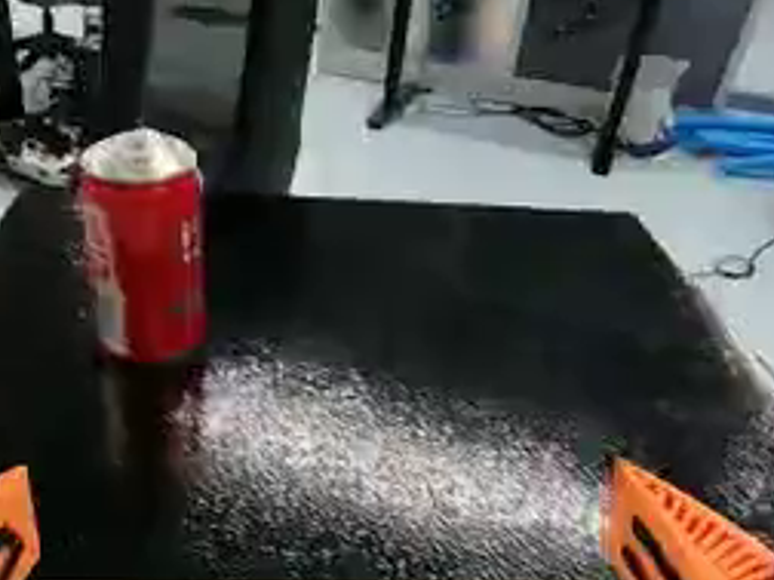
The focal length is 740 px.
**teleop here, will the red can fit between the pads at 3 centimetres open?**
no

